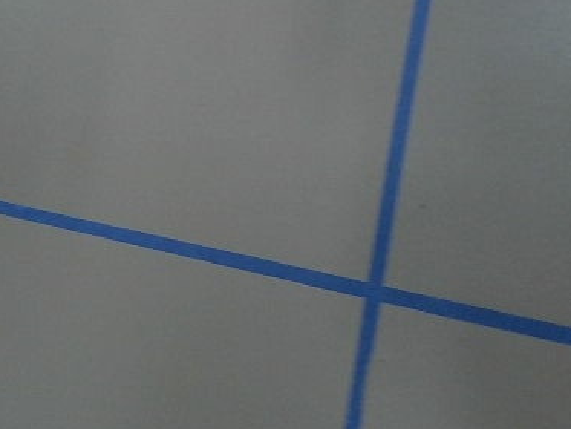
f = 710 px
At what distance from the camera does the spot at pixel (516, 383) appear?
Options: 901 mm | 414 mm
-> 414 mm
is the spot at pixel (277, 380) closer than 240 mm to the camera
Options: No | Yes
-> No
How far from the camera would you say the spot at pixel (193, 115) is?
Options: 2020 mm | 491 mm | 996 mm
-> 491 mm
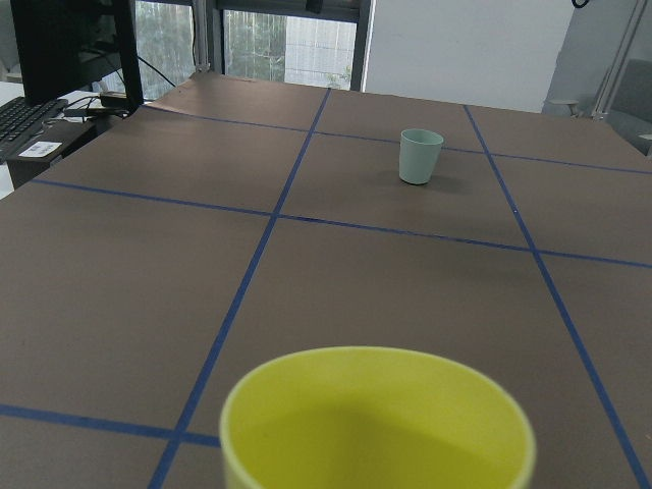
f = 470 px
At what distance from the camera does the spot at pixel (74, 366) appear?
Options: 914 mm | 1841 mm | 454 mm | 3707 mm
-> 454 mm
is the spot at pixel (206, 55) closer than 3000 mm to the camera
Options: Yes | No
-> Yes
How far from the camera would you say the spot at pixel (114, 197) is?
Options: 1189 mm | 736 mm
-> 736 mm
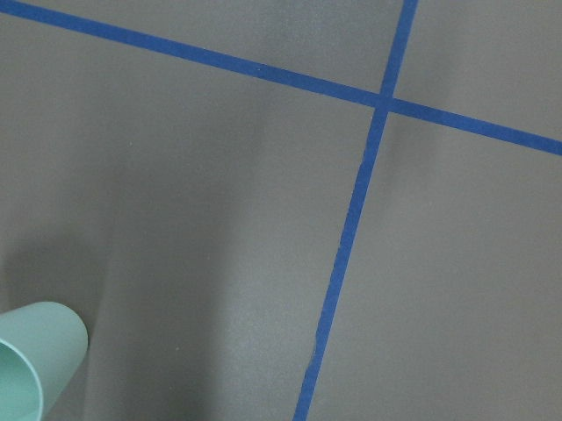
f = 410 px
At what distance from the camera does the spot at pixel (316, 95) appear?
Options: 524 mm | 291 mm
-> 291 mm
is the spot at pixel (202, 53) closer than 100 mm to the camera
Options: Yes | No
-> No
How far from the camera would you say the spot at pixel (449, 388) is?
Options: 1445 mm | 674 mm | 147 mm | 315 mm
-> 315 mm
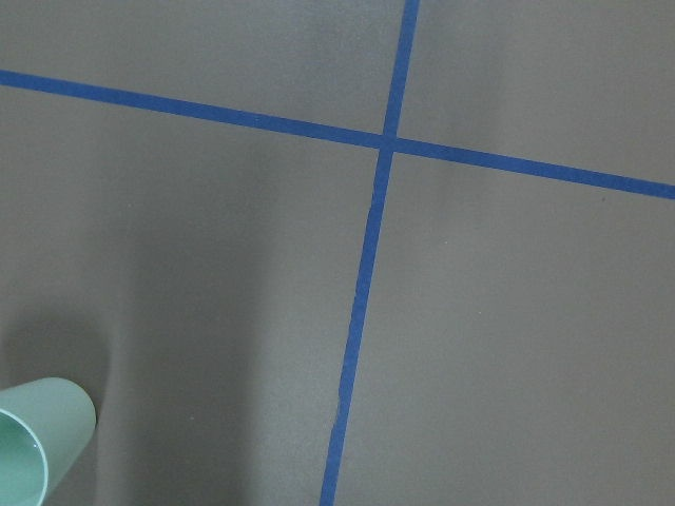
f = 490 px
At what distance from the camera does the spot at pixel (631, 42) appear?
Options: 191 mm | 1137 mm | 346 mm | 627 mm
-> 346 mm
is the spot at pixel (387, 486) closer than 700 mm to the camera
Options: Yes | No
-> Yes
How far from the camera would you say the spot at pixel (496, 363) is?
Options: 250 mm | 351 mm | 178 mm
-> 351 mm
